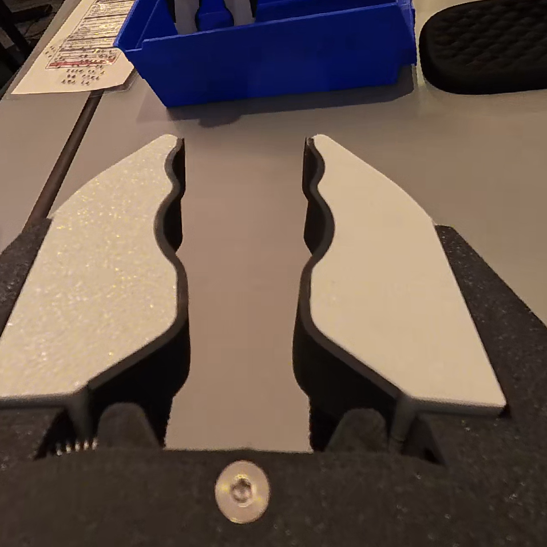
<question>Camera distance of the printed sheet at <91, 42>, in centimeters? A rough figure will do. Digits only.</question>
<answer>62</answer>
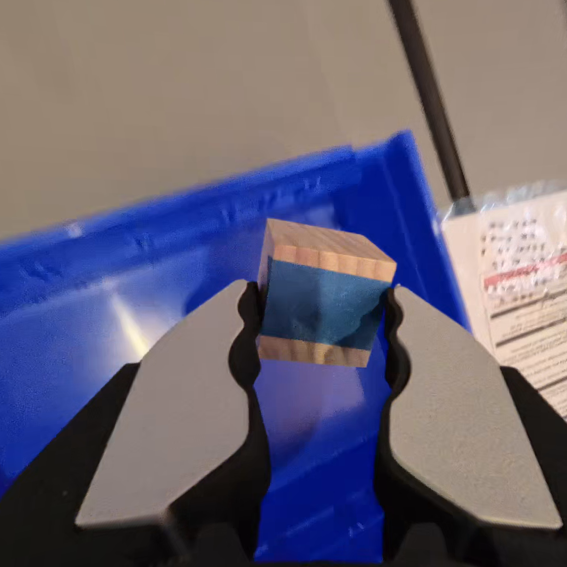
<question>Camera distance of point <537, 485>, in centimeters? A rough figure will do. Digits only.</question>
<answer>6</answer>
